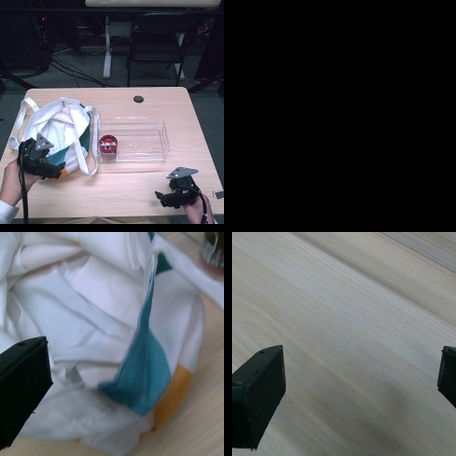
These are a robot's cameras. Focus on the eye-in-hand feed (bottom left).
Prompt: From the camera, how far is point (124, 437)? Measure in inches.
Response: Depth: 7.2 inches.

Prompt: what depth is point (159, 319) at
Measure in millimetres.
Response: I'd say 166 millimetres.

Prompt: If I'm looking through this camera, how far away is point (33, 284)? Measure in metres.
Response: I'd say 0.299 metres.

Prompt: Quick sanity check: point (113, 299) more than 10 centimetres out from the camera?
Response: Yes

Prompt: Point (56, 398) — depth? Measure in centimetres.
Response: 13.8 centimetres.

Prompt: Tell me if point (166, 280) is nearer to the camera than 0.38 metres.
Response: Yes

